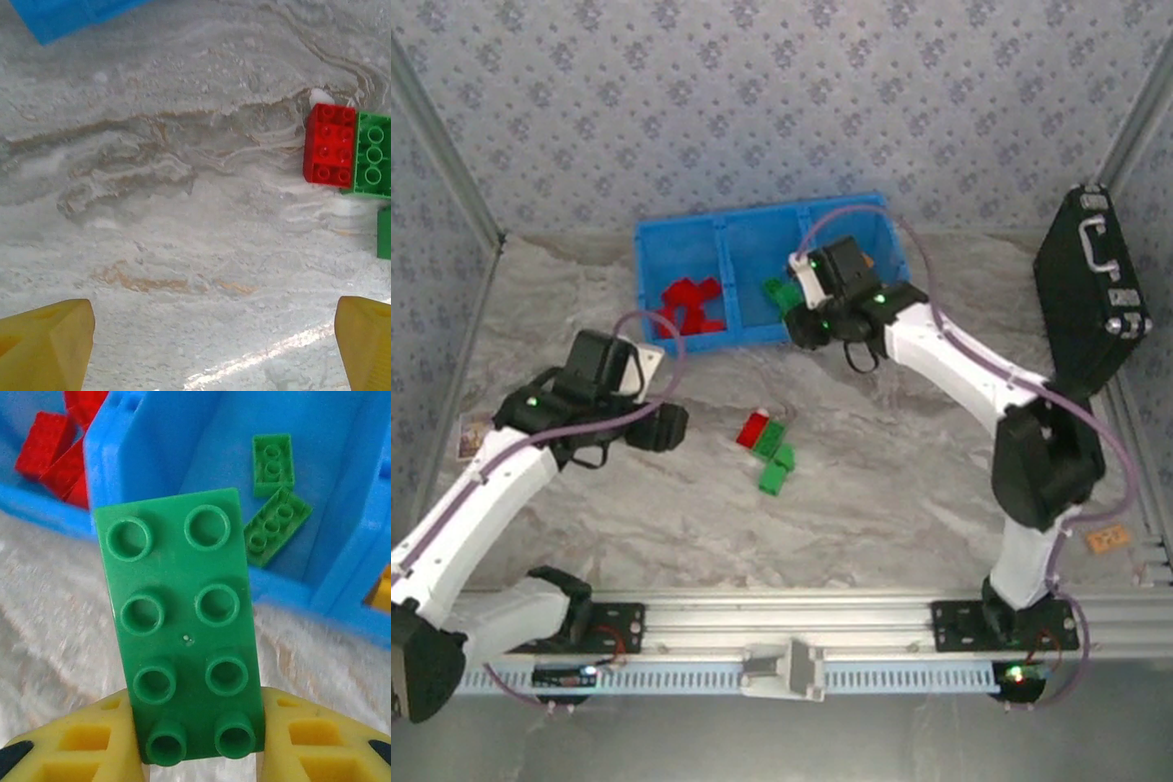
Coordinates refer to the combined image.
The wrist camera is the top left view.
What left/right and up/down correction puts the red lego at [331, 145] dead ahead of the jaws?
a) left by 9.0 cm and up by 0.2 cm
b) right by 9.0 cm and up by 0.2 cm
b) right by 9.0 cm and up by 0.2 cm
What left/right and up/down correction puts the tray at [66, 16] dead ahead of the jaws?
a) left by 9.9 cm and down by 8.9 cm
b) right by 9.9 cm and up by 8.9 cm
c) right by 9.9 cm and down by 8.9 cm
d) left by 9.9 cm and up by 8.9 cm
d) left by 9.9 cm and up by 8.9 cm
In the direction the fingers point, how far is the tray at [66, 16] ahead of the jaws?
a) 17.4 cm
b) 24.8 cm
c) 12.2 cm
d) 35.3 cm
a) 17.4 cm
